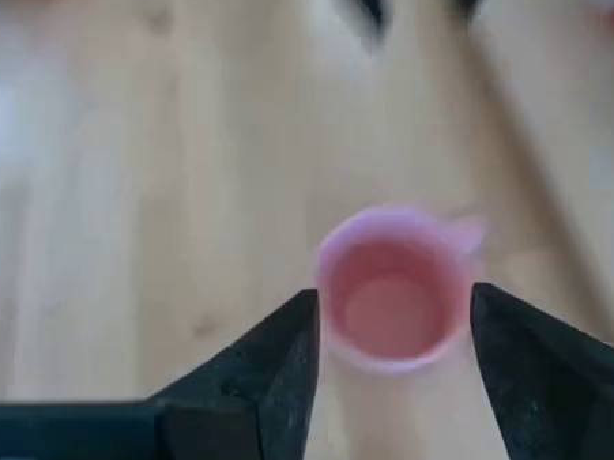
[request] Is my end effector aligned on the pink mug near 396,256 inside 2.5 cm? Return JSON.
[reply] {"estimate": false}
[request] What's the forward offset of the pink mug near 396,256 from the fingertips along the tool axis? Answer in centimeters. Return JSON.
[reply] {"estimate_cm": 17.8}
